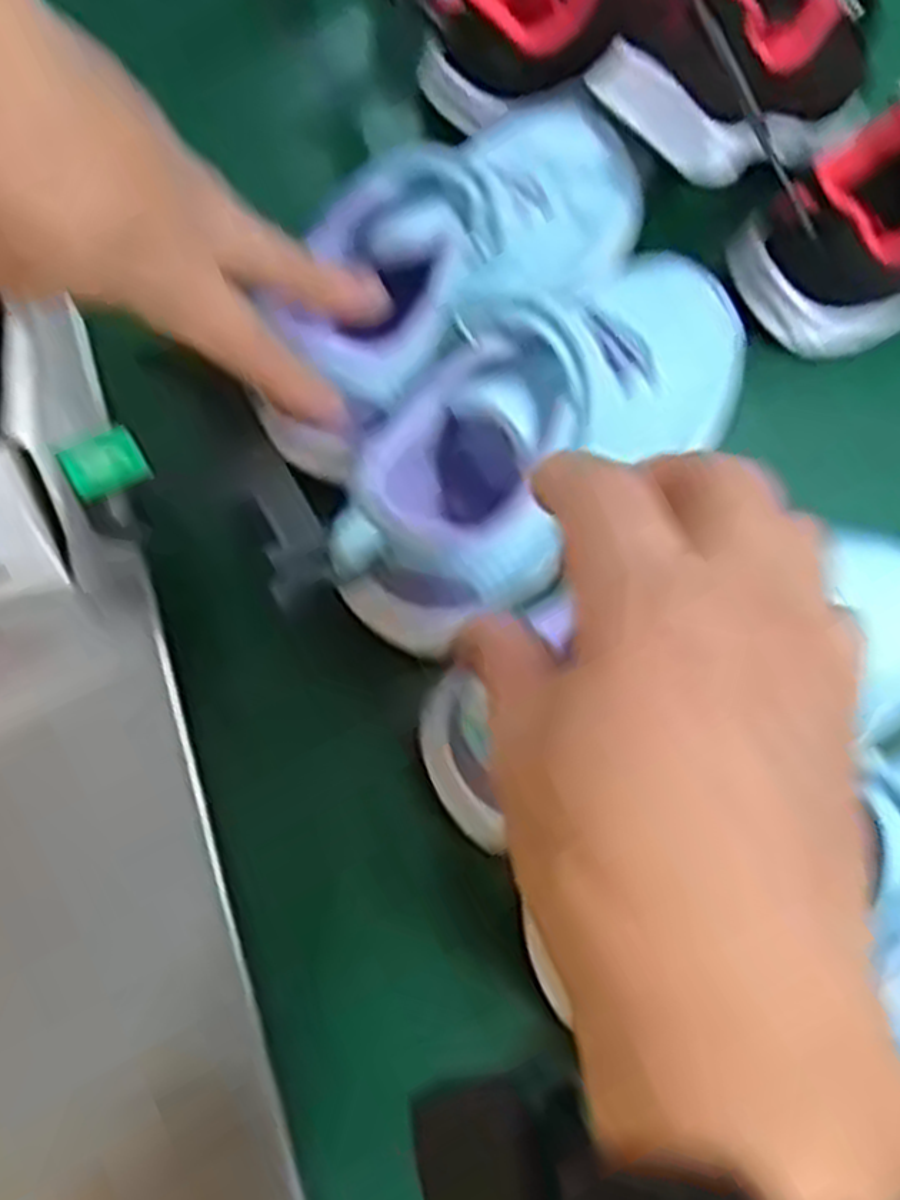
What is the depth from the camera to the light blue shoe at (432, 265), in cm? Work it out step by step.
Opposite edges: (254, 407), (612, 125)
Physical span across the view: about 16.4 cm
Apparent span = sqrt((612 - 254)^2 + (407 - 125)^2) = 456 px
Focal length: about 1120 px
Depth = focal length * physical span / apparent span = 1120 * 16.4 / 456 = 40.3 cm
